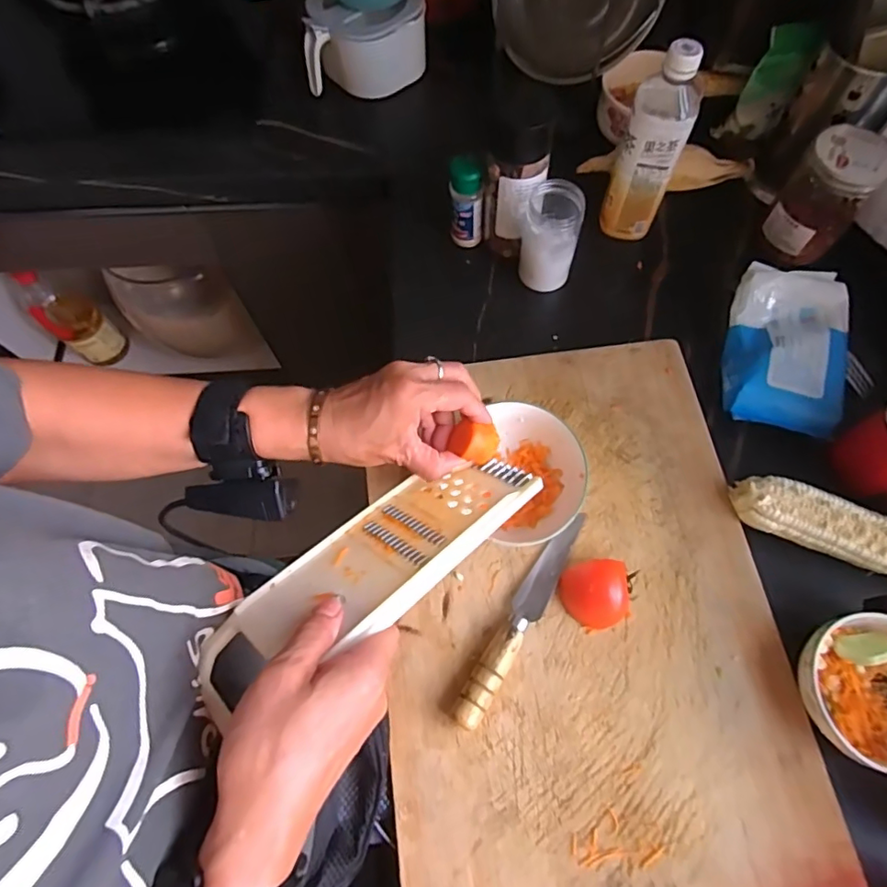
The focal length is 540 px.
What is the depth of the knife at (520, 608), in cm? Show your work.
Opposite edges: (577, 514), (462, 727)
Actual span across the view ≈ 20.6 cm
Apparent span = √((577 − 462)² + (727 − 514)²) = 242 px
Depth = focal length × actual span ÷ apparent span = 540 × 20.6 ÷ 242 = 46.0 cm
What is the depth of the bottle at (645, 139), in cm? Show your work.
Opposite edges: (689, 38), (621, 240)
Actual span across the view ≈ 22.6 cm
Apparent span = √((689 − 621)² + (240 − 38)²) = 213 px
Depth = focal length × actual span ÷ apparent span = 540 × 22.6 ÷ 213 = 57.3 cm
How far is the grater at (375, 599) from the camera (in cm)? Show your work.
Opposite edges: (203, 701), (518, 468)
Actual span across the view ≈ 25.7 cm
Apparent span = √((518 − 203)² + (701 − 468)²) = 392 px
Depth = focal length × actual span ÷ apparent span = 540 × 25.7 ÷ 392 = 35.4 cm
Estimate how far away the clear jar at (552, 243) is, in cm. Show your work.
Opposite edges: (563, 179), (533, 290)
Actual span across the view ≈ 12.5 cm
Apparent span = √((563 − 533)² + (290 − 179)²) = 115 px
Depth = focal length × actual span ÷ apparent span = 540 × 12.5 ÷ 115 = 58.7 cm
